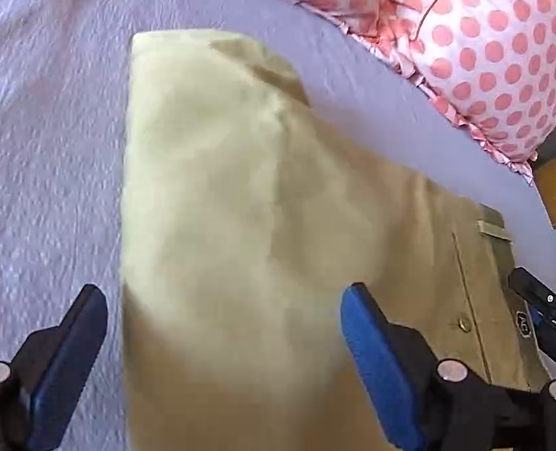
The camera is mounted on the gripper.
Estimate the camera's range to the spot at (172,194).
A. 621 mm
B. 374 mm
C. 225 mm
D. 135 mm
D
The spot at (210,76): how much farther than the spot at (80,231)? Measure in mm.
29 mm.
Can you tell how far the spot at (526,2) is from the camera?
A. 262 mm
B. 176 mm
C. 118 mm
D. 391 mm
D
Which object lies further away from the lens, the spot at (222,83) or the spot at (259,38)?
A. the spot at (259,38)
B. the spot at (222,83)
A
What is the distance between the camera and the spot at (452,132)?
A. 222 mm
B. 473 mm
B
